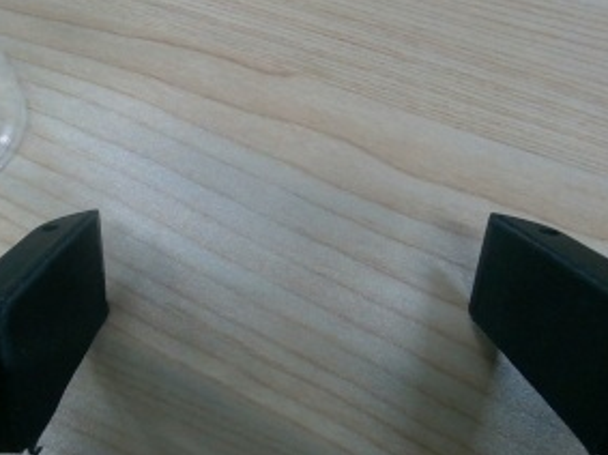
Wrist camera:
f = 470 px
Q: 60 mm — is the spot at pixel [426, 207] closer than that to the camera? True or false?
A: false
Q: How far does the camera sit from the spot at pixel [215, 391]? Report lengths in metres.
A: 0.094 m
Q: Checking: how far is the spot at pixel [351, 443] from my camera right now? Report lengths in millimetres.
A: 93 mm
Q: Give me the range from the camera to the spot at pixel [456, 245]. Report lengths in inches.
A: 4.5 in
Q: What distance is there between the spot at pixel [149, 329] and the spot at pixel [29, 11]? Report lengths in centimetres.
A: 11.1 cm
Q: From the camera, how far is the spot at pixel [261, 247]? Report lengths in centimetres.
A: 10.9 cm
